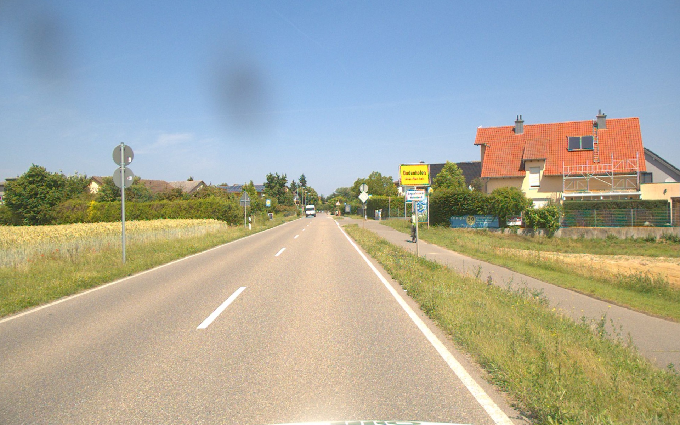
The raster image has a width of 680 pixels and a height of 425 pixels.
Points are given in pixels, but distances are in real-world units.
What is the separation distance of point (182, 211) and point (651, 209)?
41650 mm

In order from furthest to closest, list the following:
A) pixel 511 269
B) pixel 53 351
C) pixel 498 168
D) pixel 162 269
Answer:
pixel 498 168 → pixel 511 269 → pixel 162 269 → pixel 53 351

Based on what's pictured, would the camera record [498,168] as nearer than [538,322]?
No

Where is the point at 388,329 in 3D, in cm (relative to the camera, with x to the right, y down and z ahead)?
(57, 152, 758)

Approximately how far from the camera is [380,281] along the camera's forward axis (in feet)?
41.5

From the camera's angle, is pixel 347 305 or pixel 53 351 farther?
pixel 347 305

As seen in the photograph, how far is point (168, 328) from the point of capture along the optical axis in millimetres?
7619

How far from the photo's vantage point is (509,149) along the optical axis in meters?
57.4

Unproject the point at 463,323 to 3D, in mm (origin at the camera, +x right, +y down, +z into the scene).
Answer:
(1506, 1385, 7292)

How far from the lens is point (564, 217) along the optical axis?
44481 mm

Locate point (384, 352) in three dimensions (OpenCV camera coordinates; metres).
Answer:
(0.44, 1.56, 6.48)

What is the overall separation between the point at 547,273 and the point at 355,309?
10107 millimetres

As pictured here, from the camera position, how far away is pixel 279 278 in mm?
13126

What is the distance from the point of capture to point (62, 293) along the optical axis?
432 inches

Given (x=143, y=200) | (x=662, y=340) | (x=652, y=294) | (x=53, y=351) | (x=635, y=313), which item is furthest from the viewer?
(x=143, y=200)

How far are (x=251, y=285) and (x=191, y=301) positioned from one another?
85.2 inches

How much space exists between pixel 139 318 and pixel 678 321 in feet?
30.0

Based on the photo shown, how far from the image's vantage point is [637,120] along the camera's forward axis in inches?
2190

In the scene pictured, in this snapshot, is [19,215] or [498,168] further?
[19,215]

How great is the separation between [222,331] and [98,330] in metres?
1.77

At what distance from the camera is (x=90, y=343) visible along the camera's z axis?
6786 mm

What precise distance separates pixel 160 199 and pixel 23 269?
51.2m

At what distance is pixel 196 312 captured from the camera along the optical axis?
8800 mm
